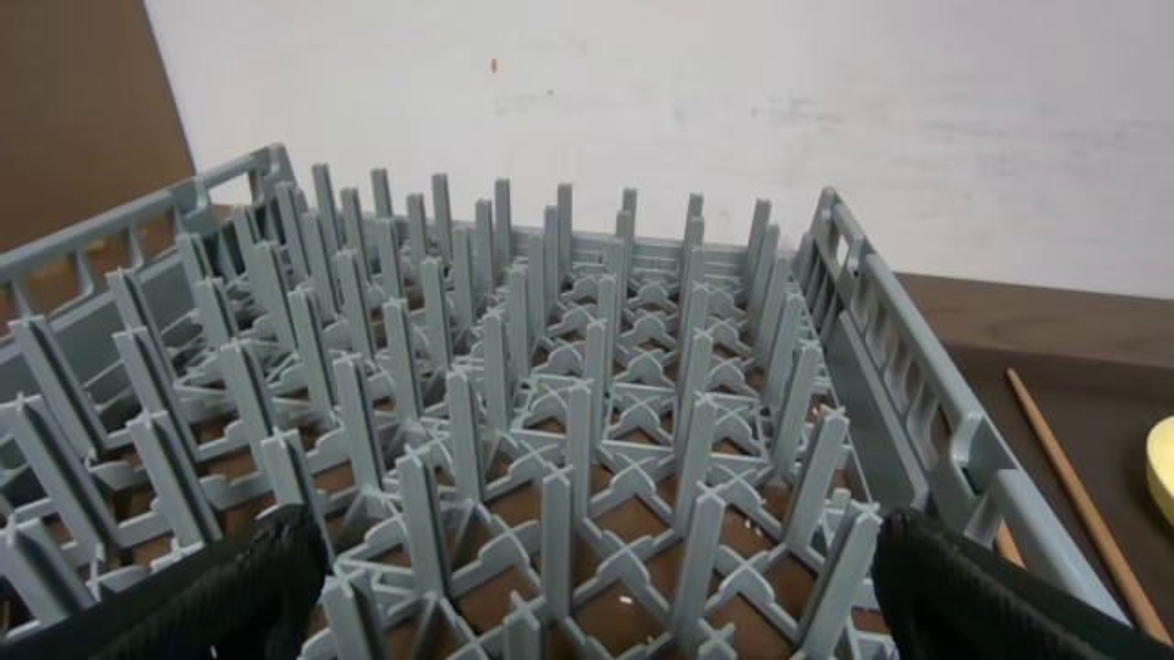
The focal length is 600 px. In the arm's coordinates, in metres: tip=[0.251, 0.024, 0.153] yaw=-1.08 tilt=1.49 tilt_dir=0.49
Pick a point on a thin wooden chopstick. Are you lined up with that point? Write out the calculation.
Thin wooden chopstick: pixel (1140, 605)
Where the gripper would land if it went straight down: below the picture
Offset right in the picture ≈ 0.260 m
Offset up in the picture ≈ 0.103 m
Picture right, in the arm's axes = (cos(yaw), sin(yaw)) = (cos(-1.08), sin(-1.08)) = (0.471, -0.882)
Picture up, in the arm's axes = (-sin(yaw), cos(yaw)) = (0.882, 0.471)
Move = offset right × picture right + offset up × picture up = 0.260 × (0.471, -0.882) + 0.103 × (0.882, 0.471) = (0.213, -0.181) m
Target = tip + move = (0.251, 0.024) + (0.213, -0.181) = (0.464, -0.157) m
Length of the move = √(0.213² + (-0.181)²) = 0.280 m
Lined up (within 0.02 m)? 0.280 ≥ 0.02, so no
